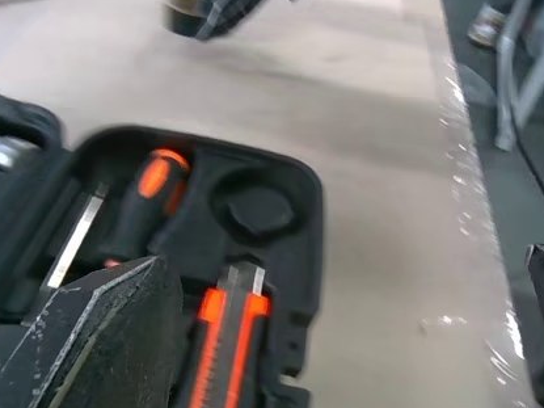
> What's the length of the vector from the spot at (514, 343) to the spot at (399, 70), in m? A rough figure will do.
approx 0.25 metres
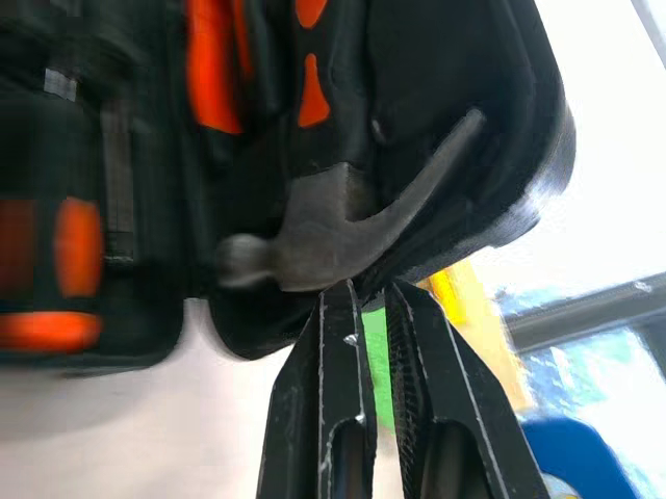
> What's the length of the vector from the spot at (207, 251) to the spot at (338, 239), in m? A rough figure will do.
approx 0.06 metres
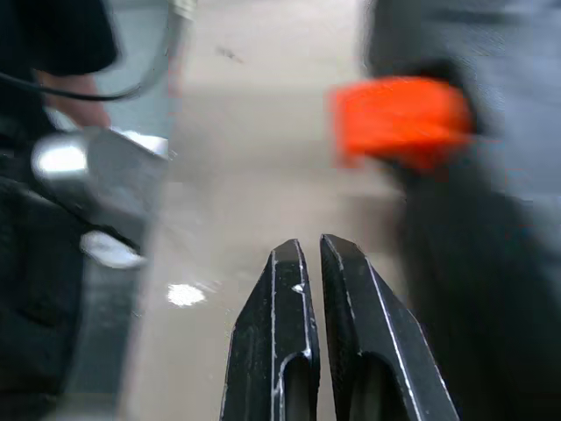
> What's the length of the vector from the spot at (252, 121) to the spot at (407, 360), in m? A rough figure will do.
approx 0.14 metres
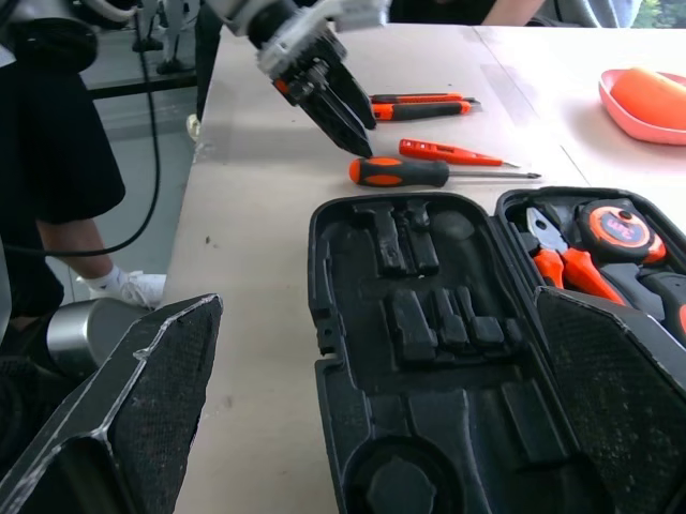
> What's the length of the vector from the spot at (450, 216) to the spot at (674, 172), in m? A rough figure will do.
approx 0.25 metres
